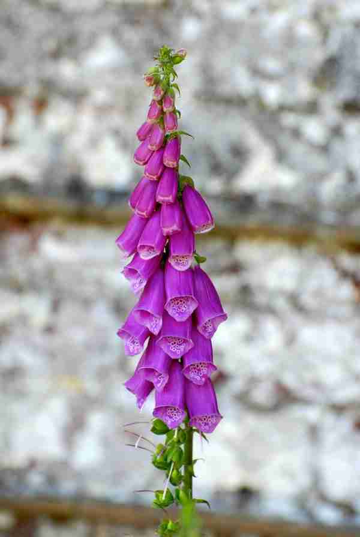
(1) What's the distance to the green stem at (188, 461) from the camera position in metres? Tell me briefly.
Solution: Roughly 0.650 m from the viewpoint.
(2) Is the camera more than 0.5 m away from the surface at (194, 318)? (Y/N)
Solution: Y
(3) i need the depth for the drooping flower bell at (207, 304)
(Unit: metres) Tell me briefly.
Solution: Depth: 0.704 m.
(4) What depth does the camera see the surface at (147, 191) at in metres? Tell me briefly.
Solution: Around 0.687 m.
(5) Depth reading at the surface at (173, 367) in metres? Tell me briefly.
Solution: About 0.710 m.
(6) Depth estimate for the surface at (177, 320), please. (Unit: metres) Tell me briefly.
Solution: Somewhere near 0.684 m.
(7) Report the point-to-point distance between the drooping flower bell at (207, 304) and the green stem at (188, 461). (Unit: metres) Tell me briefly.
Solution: About 0.112 m.
